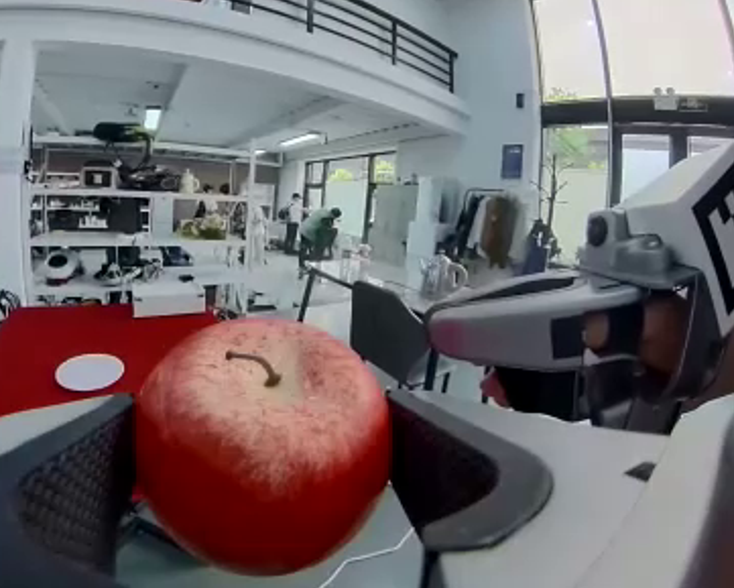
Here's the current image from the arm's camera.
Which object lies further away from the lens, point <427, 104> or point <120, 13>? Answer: Point <427, 104> is farther.
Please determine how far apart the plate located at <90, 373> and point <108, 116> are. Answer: 18.4ft
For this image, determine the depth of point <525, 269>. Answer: Its depth is about 13.0ft.
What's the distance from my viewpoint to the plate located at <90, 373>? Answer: I'd estimate 1.6ft.
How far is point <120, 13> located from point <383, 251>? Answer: Estimated: 15.9ft.
